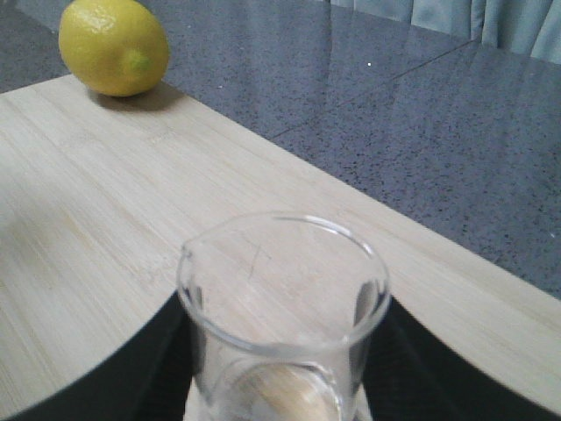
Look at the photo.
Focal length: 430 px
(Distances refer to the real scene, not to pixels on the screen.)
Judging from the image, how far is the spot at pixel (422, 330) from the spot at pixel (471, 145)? Around 24.0cm
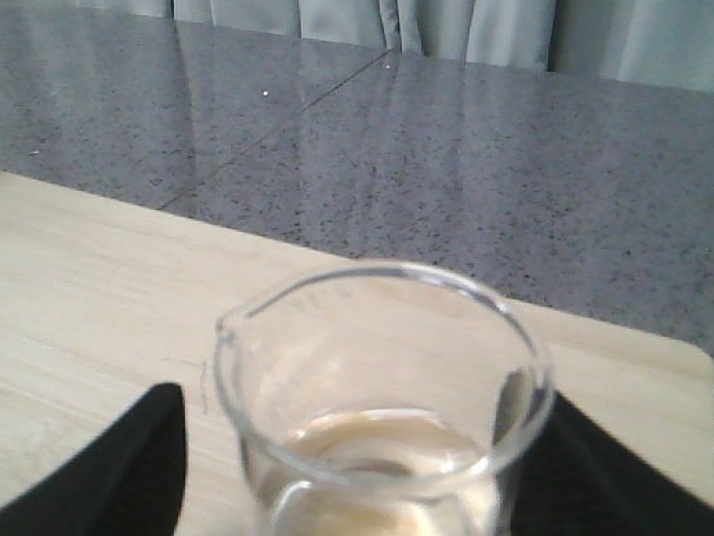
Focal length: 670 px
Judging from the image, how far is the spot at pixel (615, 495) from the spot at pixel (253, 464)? Around 5.7cm
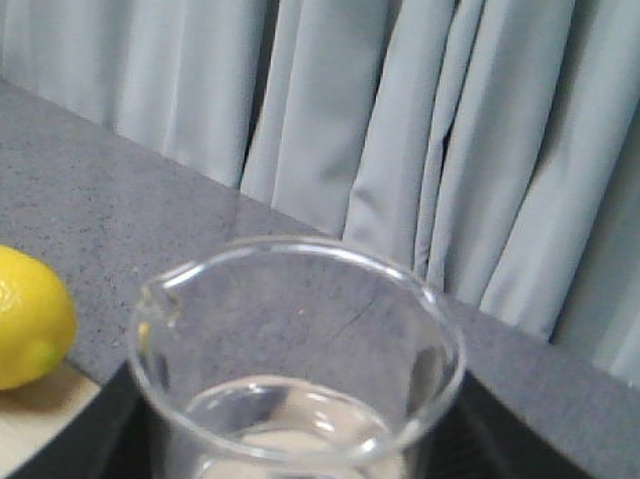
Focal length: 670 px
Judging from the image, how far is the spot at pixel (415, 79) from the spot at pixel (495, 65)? Around 6.6cm
